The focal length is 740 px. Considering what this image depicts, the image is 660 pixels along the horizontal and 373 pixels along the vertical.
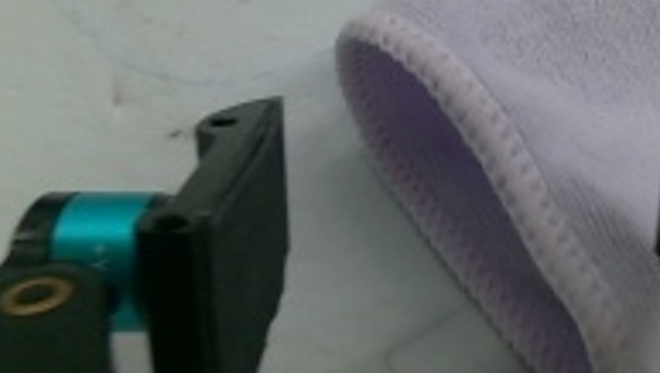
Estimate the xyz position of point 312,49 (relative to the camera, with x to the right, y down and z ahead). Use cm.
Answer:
(-0.3, -2.8, 15.0)

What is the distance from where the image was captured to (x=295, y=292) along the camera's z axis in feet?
0.421

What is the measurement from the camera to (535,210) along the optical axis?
0.091m

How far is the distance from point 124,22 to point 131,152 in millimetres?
30

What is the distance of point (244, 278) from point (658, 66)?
0.311 ft

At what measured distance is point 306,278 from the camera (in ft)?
0.425

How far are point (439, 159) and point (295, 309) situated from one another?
0.036 metres

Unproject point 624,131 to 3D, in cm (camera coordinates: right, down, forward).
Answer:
(5.0, -0.9, 12.2)

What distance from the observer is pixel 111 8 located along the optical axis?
0.152 meters

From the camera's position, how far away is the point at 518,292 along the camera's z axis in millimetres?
118

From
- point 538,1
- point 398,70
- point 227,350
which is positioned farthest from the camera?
point 538,1

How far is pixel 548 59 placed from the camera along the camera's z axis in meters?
0.127

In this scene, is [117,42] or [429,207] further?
[117,42]

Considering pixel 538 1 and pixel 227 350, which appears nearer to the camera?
pixel 227 350

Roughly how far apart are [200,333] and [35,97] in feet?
0.285

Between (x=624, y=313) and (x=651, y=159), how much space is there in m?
0.040

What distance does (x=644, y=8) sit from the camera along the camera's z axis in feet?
0.456

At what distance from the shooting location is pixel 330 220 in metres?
0.134

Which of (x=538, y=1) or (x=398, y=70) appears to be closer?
(x=398, y=70)

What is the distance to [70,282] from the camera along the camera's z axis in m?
0.071

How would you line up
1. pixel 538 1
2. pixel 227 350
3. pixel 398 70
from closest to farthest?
pixel 227 350 < pixel 398 70 < pixel 538 1

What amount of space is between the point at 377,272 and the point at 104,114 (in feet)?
0.193

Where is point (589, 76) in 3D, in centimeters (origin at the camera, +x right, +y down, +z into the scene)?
(4.7, -2.0, 12.9)
